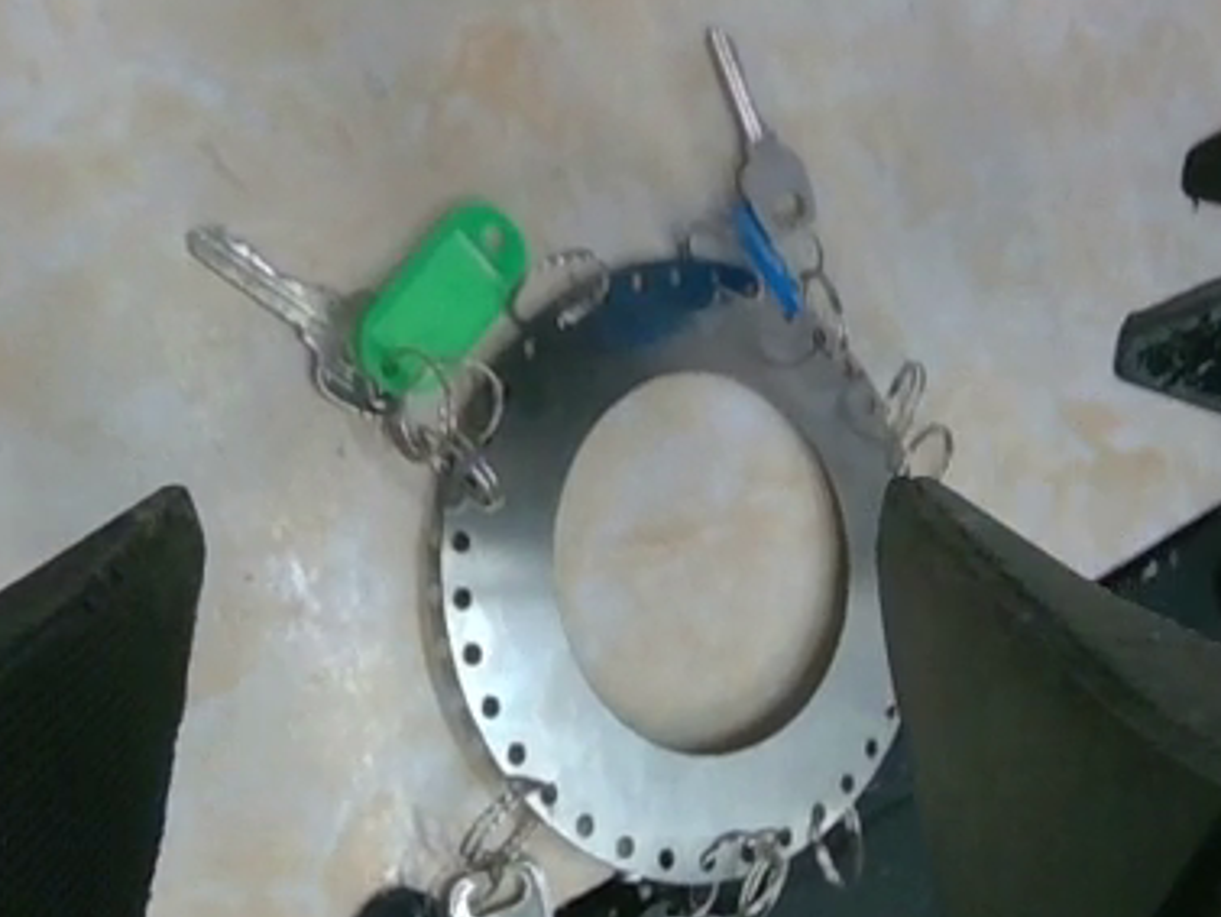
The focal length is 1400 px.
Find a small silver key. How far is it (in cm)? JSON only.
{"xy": [309, 306], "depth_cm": 27.7}
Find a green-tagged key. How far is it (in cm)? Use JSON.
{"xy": [435, 312], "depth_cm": 28.7}
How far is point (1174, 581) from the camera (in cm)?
42.4
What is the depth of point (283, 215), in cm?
27.7
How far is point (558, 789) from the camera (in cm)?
29.1
